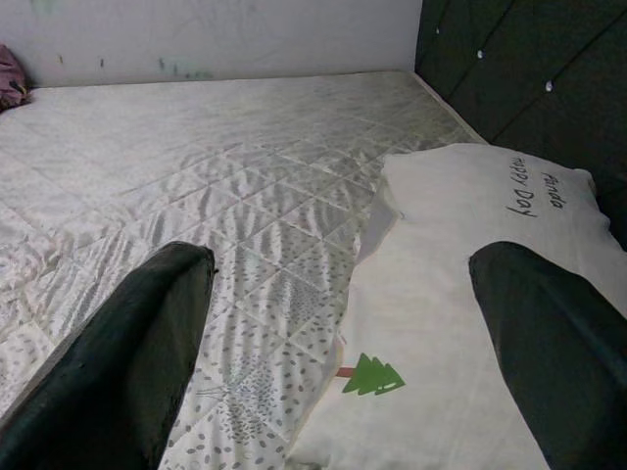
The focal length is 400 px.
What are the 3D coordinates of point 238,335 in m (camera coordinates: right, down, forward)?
(-0.098, 0.133, 0.521)

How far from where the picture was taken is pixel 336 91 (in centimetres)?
118.9

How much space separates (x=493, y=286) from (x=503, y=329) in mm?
10

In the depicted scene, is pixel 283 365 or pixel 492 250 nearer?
pixel 492 250

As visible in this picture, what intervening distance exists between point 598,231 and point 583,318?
1.552 feet

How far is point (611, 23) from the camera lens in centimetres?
57.8

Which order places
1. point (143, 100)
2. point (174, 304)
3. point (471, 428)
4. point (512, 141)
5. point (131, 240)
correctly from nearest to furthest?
point (174, 304)
point (471, 428)
point (131, 240)
point (512, 141)
point (143, 100)

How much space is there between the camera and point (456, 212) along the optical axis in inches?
18.12

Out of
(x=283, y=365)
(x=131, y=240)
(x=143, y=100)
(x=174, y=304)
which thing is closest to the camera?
(x=174, y=304)

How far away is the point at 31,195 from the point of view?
2.597 feet

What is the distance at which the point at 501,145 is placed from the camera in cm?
86.5

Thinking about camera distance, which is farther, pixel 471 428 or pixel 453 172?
pixel 453 172

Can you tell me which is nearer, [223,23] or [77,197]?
[77,197]

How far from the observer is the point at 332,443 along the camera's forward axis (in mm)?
311

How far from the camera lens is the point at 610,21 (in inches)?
22.73

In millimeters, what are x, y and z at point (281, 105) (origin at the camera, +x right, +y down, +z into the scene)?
(-90, -359, 1114)

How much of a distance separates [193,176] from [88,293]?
13.03 inches

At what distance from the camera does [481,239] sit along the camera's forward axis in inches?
16.35

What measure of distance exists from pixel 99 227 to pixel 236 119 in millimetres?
478

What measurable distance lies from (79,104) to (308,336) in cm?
104.7

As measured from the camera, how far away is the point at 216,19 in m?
1.205

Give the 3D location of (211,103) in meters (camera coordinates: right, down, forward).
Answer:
(-0.292, -0.371, 1.135)

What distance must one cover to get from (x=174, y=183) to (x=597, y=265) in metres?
0.714
